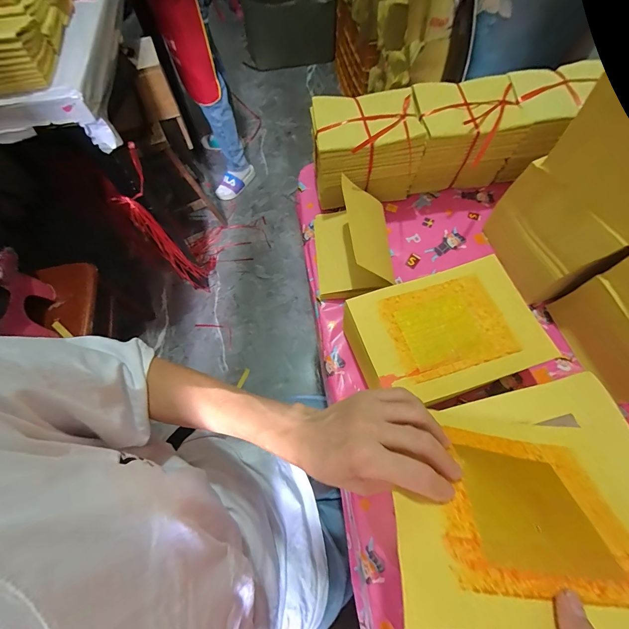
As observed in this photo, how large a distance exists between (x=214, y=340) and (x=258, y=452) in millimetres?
855

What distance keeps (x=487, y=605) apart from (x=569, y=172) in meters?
0.458

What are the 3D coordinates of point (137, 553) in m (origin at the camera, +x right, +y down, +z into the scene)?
(-0.113, 0.153, 0.204)

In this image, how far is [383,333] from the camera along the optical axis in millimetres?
416

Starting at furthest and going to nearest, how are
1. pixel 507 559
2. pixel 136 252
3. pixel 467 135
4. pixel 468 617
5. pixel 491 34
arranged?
pixel 136 252 > pixel 491 34 > pixel 467 135 > pixel 507 559 > pixel 468 617

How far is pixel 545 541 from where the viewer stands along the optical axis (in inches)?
9.06

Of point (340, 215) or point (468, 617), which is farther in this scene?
point (340, 215)

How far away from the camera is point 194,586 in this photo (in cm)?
23.3

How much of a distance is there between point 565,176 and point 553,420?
0.982 feet

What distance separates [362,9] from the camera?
4.225ft

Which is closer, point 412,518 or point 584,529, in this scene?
point 412,518

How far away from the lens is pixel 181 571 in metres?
0.228

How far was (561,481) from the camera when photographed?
277 millimetres

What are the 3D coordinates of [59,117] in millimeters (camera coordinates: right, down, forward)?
(-538, -417, 674)

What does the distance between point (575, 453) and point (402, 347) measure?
197mm

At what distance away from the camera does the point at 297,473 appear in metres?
0.583

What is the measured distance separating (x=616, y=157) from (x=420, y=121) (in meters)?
0.261

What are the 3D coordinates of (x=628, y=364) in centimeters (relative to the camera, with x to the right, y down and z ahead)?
(40.1, 6.3, 40.7)

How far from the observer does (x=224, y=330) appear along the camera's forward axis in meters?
1.322

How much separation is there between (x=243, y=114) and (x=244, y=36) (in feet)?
2.175

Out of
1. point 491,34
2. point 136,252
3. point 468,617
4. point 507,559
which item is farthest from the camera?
point 136,252

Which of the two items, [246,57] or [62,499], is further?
[246,57]

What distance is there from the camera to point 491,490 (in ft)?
0.828
